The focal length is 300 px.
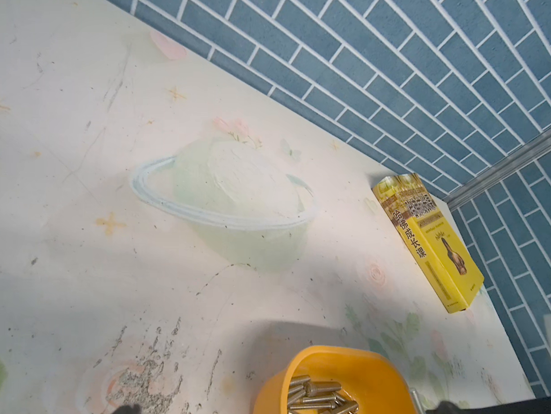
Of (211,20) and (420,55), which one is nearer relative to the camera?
(211,20)

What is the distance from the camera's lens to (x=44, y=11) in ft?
1.219

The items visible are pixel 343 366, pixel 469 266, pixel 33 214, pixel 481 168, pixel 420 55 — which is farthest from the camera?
pixel 481 168

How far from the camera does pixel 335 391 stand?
1.020 feet

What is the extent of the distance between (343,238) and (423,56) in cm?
37.2

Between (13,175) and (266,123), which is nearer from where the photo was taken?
(13,175)

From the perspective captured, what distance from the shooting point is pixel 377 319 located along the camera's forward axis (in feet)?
1.371

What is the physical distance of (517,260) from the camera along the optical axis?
2.386 feet

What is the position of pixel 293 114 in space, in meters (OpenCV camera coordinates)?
(0.035, -0.158, 0.585)

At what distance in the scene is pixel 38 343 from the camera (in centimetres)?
20.6

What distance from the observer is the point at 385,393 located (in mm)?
299

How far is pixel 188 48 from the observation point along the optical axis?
1.631ft

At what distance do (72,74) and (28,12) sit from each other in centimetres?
8.3

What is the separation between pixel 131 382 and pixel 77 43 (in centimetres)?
35.6

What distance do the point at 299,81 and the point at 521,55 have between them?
0.432m

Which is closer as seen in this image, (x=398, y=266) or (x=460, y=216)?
(x=398, y=266)

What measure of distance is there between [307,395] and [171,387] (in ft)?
0.444

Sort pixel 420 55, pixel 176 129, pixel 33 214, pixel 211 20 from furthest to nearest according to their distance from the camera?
pixel 420 55
pixel 211 20
pixel 176 129
pixel 33 214

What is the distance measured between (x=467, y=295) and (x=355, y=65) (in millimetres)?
454

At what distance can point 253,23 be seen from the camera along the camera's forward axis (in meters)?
0.521

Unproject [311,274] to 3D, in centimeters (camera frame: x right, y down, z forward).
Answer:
(4.8, 8.5, 38.9)

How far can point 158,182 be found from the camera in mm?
331

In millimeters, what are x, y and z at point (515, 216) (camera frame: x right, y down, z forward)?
(618, 25, 757)
